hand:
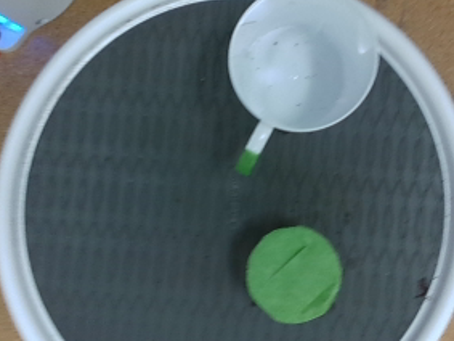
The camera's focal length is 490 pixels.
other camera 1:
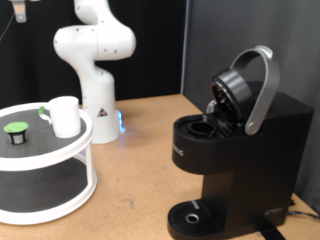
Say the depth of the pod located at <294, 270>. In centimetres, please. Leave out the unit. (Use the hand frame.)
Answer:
27.6
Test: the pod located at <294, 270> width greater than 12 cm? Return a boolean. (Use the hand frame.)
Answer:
false
